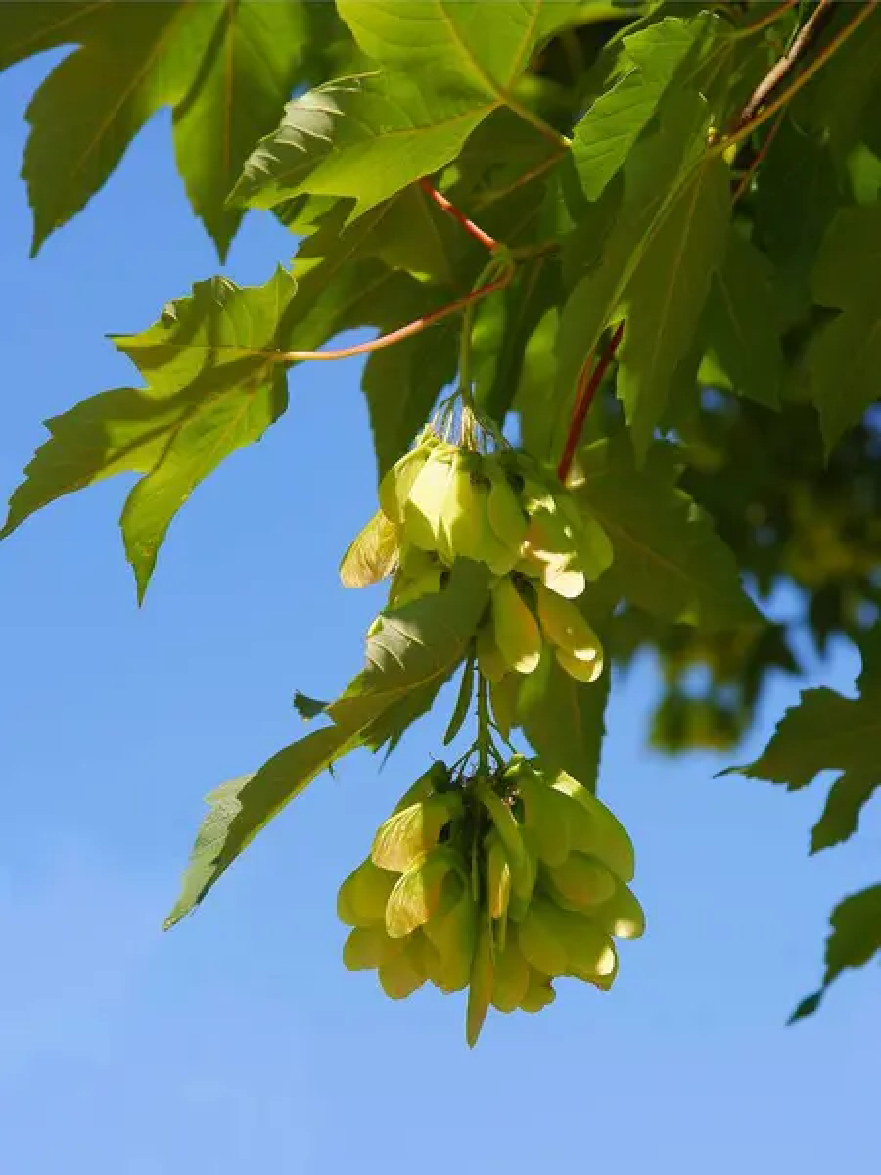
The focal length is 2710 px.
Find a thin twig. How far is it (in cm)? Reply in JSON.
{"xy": [400, 331], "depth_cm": 73.2}
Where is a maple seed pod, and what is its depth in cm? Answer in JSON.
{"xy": [480, 982], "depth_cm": 63.7}
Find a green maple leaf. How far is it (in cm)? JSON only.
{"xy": [652, 263], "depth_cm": 70.1}
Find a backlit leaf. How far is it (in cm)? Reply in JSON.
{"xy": [660, 539], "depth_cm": 80.1}
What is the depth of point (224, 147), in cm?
80.5
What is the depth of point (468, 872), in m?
0.647
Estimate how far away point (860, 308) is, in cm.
75.7
